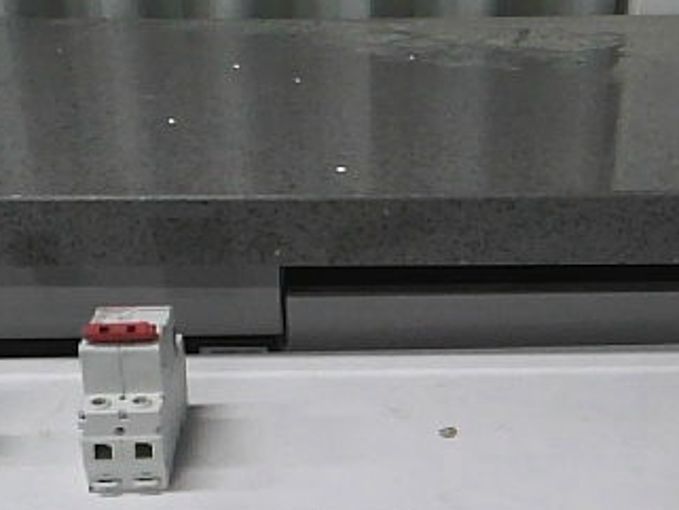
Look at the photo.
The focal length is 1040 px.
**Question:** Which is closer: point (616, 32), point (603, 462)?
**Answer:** Point (603, 462)

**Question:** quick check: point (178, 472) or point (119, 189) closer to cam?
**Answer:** Point (178, 472)

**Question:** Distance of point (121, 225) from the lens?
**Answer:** About 549 millimetres

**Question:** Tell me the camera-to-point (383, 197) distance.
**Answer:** About 545 millimetres

